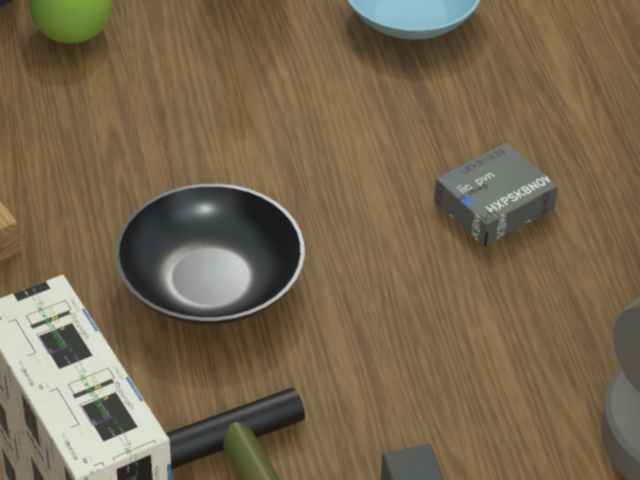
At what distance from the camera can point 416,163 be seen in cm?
159.3

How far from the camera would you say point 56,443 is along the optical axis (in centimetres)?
112.2

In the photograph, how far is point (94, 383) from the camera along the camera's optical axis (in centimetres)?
115.6

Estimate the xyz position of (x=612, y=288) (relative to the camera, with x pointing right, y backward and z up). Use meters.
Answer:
(0.239, -1.496, -0.040)

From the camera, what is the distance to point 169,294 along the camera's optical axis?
147.5 cm

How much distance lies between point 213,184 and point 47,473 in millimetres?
404

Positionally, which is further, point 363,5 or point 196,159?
point 363,5

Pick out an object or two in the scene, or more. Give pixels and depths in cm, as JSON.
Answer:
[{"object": "bowl", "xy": [209, 253], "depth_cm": 150.8}, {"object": "hammer", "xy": [238, 434], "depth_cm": 135.1}]

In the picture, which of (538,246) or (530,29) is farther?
(530,29)

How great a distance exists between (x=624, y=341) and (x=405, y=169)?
1.156 feet

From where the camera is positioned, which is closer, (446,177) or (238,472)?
(238,472)

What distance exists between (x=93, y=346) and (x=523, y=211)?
48.1 cm

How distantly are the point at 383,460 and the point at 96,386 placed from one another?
0.871 feet

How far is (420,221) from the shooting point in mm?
1544

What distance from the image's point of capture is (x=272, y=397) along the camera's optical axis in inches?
54.17

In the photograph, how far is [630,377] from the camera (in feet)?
4.30

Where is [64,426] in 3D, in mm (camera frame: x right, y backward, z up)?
(-158, -1131, -115)

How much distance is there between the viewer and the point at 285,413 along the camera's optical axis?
4.498ft
